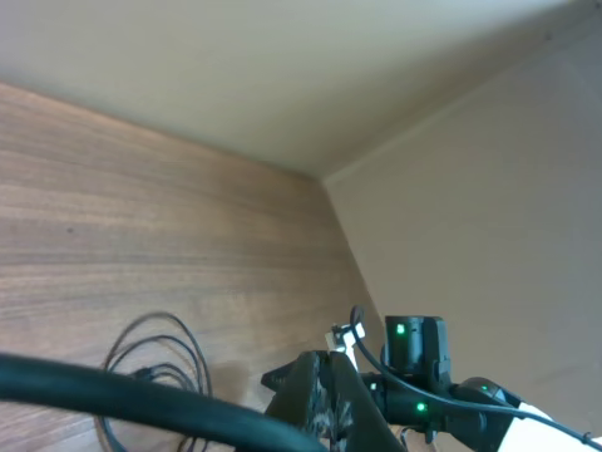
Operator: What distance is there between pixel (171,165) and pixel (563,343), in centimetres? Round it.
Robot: ~84 centimetres
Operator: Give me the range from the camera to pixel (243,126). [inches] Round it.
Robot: Pixel (243,126) sits about 30 inches away.
